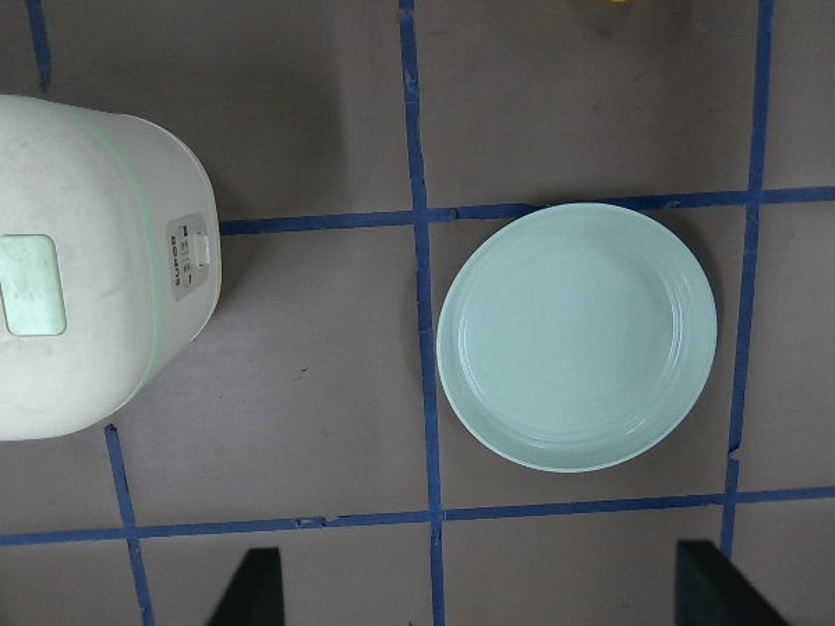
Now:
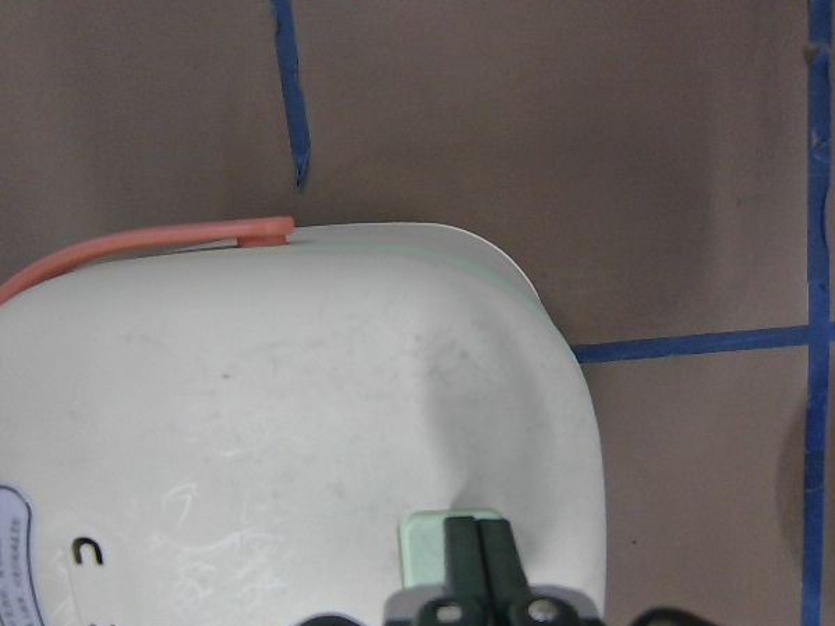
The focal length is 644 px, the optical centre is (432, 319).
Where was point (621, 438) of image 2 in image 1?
[289, 290]
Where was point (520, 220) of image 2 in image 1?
[208, 123]
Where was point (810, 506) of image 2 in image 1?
[423, 343]
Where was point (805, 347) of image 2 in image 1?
[411, 226]
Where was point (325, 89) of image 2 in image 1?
[60, 16]
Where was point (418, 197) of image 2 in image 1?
[133, 101]
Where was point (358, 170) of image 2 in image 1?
[87, 78]
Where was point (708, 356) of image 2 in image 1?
[346, 230]
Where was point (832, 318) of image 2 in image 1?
[428, 206]
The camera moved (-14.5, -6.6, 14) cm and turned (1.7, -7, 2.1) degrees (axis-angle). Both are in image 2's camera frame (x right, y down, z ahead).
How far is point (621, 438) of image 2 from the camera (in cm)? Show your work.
Same point in image 1: (289, 290)
Lens distortion: small
With the camera's turn undone = (289, 290) rotated by (-1.7, 7, -2.1) degrees = (369, 313)
Shift in x = 369 − 621 = -252 px
Pixels from centre = 369 − 432 = -63 px
Depth = (focal length × move right − pixels from centre × move ahead) / shift = (644 × (-14.5) − (-63) × 14) / (-252) = (-9338 − (-882)) / (-252) = -8456 / (-252) = 33.6 cm
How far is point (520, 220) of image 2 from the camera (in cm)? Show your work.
Same point in image 1: (208, 123)
Lens distortion: small
With the camera's turn undone = (208, 123) rotated by (-1.7, 7, -2.1) degrees = (288, 157)
Shift in x = 288 − 520 = -232 px
Pixels from centre = 288 − 432 = -144 px
Depth = (focal length × move right − pixels from centre × move ahead) / shift = (644 × (-14.5) − (-144) × 14) / (-232) = (-9338 − (-2016)) / (-232) = -7322 / (-232) = 31.6 cm
